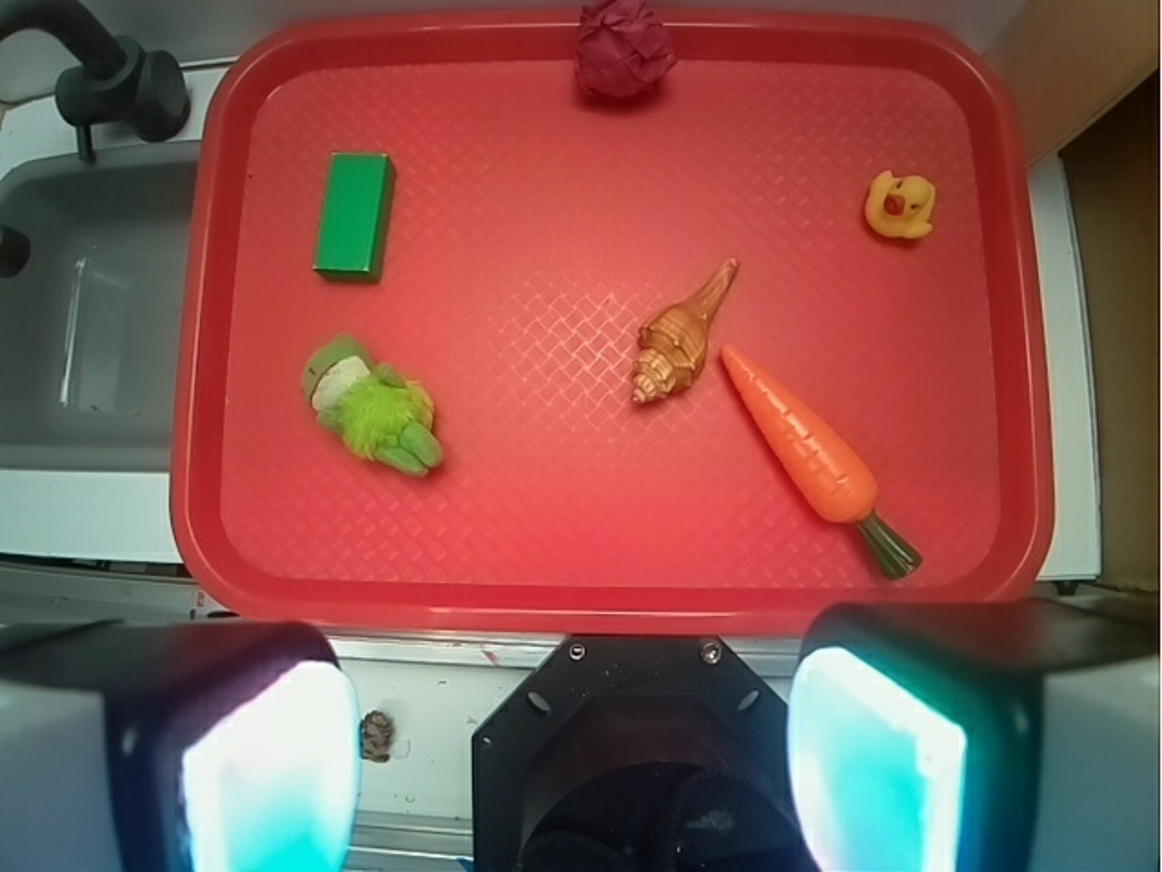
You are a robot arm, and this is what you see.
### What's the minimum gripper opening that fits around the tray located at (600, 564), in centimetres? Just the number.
25.0

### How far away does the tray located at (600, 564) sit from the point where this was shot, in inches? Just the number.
10.7

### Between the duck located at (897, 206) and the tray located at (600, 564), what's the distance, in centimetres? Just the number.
22.1

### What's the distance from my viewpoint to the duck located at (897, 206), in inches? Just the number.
10.8

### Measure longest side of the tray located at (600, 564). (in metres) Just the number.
0.403

